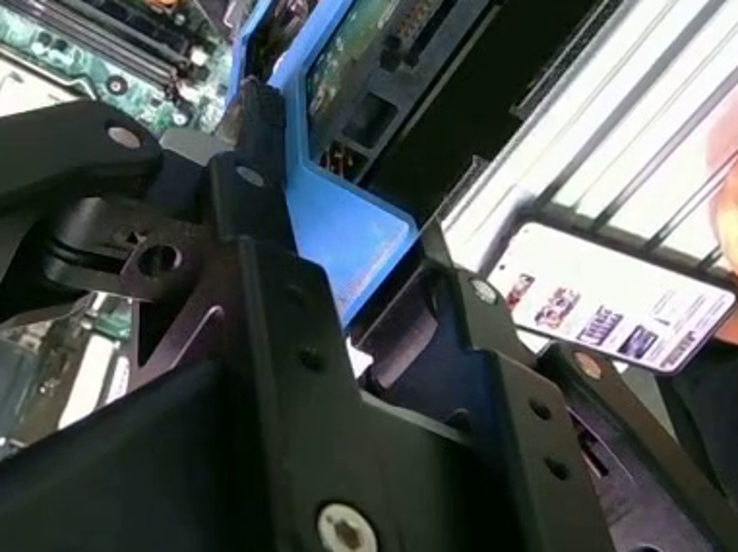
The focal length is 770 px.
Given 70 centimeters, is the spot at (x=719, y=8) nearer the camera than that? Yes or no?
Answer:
yes
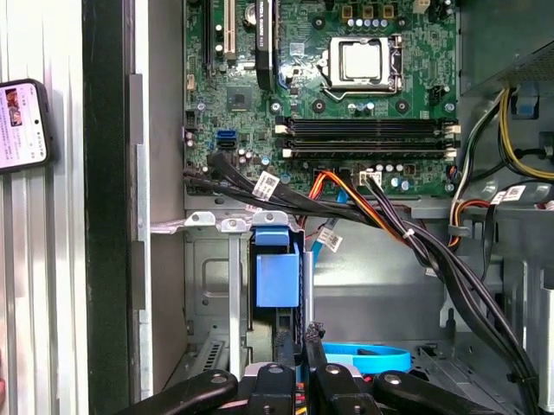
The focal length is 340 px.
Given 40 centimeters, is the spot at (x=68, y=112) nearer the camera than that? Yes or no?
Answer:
yes
